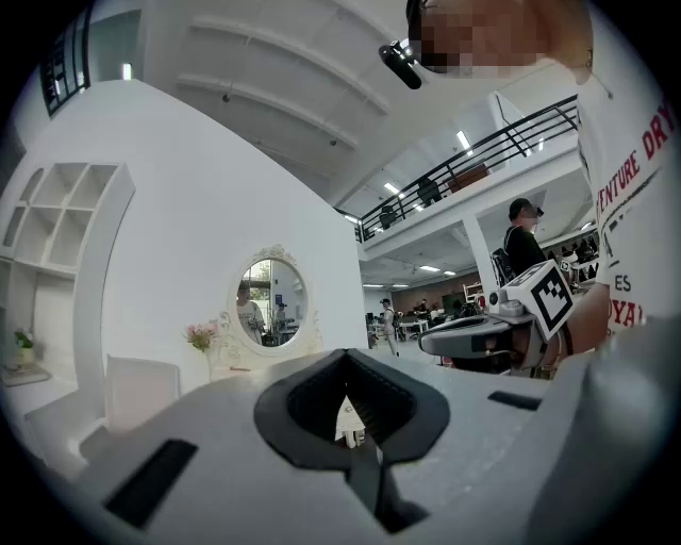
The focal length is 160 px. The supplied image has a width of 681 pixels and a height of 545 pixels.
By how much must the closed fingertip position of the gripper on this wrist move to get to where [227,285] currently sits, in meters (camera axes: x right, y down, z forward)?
(-0.682, 0.032, 0.719)

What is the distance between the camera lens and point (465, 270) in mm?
5824

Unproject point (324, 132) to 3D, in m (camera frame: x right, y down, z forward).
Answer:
(-0.490, -3.872, 3.644)

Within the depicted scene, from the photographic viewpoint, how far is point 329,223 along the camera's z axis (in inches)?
60.06

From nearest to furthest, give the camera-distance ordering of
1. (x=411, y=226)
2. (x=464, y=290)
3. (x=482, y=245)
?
(x=482, y=245)
(x=411, y=226)
(x=464, y=290)

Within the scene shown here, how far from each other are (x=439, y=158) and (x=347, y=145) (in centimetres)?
272.5

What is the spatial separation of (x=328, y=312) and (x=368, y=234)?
370.8 cm

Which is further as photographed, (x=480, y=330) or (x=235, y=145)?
(x=235, y=145)

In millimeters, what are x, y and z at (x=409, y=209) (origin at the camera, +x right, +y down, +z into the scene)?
(1628, -1503, 3573)

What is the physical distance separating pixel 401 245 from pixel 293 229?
274.7cm

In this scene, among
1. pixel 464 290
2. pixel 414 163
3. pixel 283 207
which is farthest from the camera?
pixel 464 290

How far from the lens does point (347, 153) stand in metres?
4.325

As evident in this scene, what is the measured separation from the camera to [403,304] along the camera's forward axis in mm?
6448

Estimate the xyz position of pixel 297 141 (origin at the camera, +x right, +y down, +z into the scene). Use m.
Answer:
(-1.274, -3.763, 3.803)

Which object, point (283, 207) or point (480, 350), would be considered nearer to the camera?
point (480, 350)

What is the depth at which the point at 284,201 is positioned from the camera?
1.251 metres

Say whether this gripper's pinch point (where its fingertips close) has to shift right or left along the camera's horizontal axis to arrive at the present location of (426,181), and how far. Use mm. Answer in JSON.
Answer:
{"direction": "right", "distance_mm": 2058}

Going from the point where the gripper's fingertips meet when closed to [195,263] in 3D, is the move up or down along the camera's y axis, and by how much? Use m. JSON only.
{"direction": "up", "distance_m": 0.099}

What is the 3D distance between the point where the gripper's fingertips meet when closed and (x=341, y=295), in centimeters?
125.7

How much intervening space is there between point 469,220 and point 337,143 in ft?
13.380

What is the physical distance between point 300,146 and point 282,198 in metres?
4.180

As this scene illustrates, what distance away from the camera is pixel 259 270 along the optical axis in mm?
1005

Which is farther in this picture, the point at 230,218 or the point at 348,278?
the point at 348,278

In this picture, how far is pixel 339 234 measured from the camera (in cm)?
157.7

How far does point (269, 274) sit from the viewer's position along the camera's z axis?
3.439ft

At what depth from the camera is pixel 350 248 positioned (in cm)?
162.5

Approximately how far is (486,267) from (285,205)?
293.4 cm
